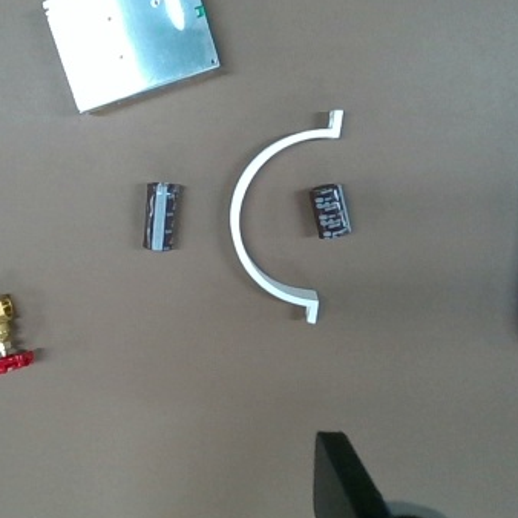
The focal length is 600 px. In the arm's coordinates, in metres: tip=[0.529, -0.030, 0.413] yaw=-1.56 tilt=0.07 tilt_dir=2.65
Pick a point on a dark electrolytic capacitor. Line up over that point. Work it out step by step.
Dark electrolytic capacitor: pixel (163, 193)
Spot straight below the gripper: (180, 238)
Error right in the picture ≈ -0.015 m
Error up in the picture ≈ 0.046 m
Picture right, in the arm's axes = (cos(yaw), sin(yaw)) = (cos(-1.56), sin(-1.56)) = (0.011, -1.000)
Picture up, in the arm's axes = (-sin(yaw), cos(yaw)) = (1.000, 0.011)
Move = error right × picture right + error up × picture up = -0.015 × (0.011, -1.000) + 0.046 × (1.000, 0.011) = (0.046, 0.016) m
Goal = tip + move = (0.529, -0.030) + (0.046, 0.016) = (0.575, -0.014) m
Length of the move = √(0.046² + 0.016²) = 0.049 m
Lined up to begin with (within 0.02 m)? 0.049 ≥ 0.02, so no
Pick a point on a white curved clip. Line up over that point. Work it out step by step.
White curved clip: pixel (302, 298)
Spot straight below the gripper: (180, 238)
Error right in the picture ≈ 0.115 m
Error up in the picture ≈ -0.055 m
Picture right, in the arm's axes = (cos(yaw), sin(yaw)) = (cos(-1.56), sin(-1.56)) = (0.011, -1.000)
Picture up, in the arm's axes = (-sin(yaw), cos(yaw)) = (1.000, 0.011)
Move = error right × picture right + error up × picture up = 0.115 × (0.011, -1.000) + (-0.055) × (1.000, 0.011) = (-0.054, -0.116) m
Goal = tip + move = (0.529, -0.030) + (-0.054, -0.116) = (0.475, -0.146) m
Length of the move = √((-0.054)² + (-0.116)²) = 0.128 m
Lined up to begin with (within 0.02 m)? 0.128 ≥ 0.02, so no
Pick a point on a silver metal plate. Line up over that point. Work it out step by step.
Silver metal plate: pixel (132, 34)
Spot straight below the gripper: (180, 238)
Error right in the picture ≈ -0.037 m
Error up in the picture ≈ 0.184 m
Picture right, in the arm's axes = (cos(yaw), sin(yaw)) = (cos(-1.56), sin(-1.56)) = (0.011, -1.000)
Picture up, in the arm's axes = (-sin(yaw), cos(yaw)) = (1.000, 0.011)
Move = error right × picture right + error up × picture up = -0.037 × (0.011, -1.000) + 0.184 × (1.000, 0.011) = (0.184, 0.039) m
Goal = tip + move = (0.529, -0.030) + (0.184, 0.039) = (0.713, 0.009) m
Length of the move = √(0.184² + 0.039²) = 0.188 m
Lined up to begin with (within 0.02 m)? 0.188 ≥ 0.02, so no
